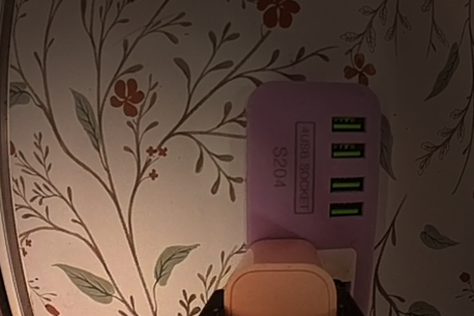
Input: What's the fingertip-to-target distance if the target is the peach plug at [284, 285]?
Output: Estimated at 21 millimeters.
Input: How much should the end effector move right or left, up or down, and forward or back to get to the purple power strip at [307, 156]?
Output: Looks like 10 millimeters to the right, 24 millimeters up and 44 millimeters forward.
